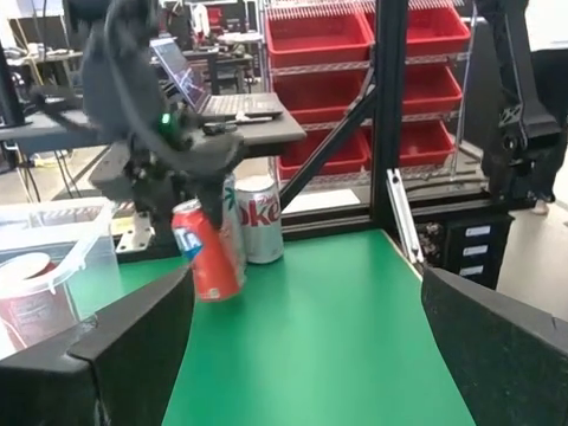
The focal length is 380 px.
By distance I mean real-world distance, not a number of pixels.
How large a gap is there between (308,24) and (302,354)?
2444 mm

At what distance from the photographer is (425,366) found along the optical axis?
40.6 centimetres

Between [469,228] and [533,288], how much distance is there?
1403 millimetres

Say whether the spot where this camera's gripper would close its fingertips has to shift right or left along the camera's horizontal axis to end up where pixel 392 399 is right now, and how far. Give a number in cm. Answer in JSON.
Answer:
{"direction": "right", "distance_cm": 9.8}

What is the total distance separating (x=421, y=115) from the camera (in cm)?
253.0

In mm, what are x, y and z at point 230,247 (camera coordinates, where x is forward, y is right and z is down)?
(465, -66, 43)

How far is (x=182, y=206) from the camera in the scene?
443 mm

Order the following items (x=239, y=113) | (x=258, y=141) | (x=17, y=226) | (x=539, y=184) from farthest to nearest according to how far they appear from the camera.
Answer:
(x=239, y=113)
(x=258, y=141)
(x=539, y=184)
(x=17, y=226)

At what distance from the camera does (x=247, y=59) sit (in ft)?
11.24

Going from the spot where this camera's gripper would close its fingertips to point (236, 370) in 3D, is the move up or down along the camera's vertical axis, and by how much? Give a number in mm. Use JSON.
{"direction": "down", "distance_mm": 151}

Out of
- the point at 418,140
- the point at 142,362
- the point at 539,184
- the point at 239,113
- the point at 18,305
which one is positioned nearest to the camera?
the point at 142,362

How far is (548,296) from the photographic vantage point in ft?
5.67

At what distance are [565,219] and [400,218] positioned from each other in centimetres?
234.0

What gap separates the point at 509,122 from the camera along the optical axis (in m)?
0.67

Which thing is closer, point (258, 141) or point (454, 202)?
point (454, 202)

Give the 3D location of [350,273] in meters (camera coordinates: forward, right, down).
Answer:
(0.562, 0.097, 0.089)

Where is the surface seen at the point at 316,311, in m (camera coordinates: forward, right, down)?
(0.491, 0.041, 0.127)

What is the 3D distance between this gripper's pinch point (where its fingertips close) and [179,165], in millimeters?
305

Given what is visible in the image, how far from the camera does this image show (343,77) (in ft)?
8.27

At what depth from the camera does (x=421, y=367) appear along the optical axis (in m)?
0.40

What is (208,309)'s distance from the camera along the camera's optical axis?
50.6 cm

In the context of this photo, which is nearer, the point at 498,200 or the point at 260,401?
the point at 260,401

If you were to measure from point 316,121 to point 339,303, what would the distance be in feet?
6.82

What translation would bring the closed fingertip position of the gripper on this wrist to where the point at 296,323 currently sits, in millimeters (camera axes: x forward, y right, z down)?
(365, 7, 117)

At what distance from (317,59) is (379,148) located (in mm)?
2002

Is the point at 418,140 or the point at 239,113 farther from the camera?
the point at 418,140

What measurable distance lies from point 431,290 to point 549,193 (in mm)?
761
